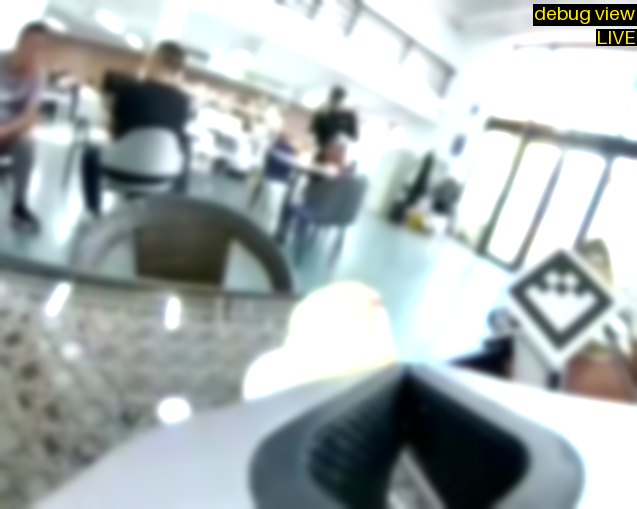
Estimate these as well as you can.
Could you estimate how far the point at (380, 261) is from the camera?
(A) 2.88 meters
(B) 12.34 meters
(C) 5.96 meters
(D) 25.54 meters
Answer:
(A)
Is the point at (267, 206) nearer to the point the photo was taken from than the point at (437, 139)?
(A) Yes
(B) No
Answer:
(A)
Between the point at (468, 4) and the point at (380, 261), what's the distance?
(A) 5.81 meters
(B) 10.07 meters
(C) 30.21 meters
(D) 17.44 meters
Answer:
(A)
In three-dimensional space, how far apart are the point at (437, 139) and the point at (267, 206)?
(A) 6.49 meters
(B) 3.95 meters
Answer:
(B)
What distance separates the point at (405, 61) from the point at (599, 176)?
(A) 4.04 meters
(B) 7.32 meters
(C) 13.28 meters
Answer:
(A)
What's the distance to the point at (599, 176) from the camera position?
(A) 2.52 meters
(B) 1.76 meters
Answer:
(A)
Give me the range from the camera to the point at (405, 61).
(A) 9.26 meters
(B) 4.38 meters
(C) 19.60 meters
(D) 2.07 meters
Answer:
(B)
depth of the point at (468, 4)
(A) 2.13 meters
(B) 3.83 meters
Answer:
(B)
